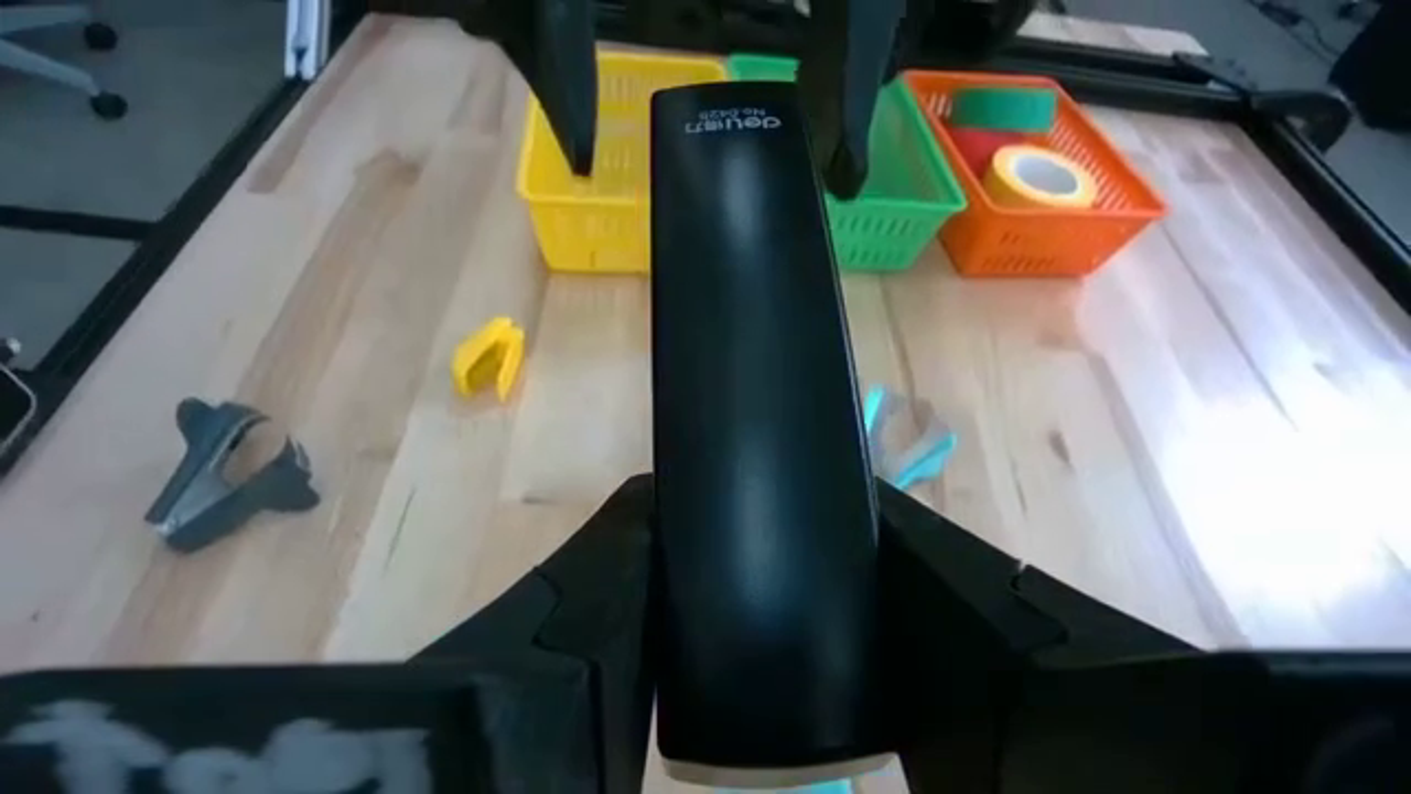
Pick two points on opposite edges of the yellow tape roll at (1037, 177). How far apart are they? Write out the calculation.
Physical span ≈ 6.2 cm
Opposite edges: (986, 175), (1092, 178)
Span in pixels = sqrt((1092 - 986)^2 + (178 - 175)^2) = 106 px
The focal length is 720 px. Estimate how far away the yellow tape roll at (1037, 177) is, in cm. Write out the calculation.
Depth = focal length * physical span / span in pixels = 720 * 6.2 / 106 = 42.1 cm
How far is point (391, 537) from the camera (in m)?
0.27
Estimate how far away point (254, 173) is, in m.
0.40
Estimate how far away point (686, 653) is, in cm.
8.2
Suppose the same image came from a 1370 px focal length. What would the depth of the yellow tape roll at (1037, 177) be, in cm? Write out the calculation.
Depth = focal length * physical span / span in pixels = 1370 * 6.2 / 106 = 80.1 cm
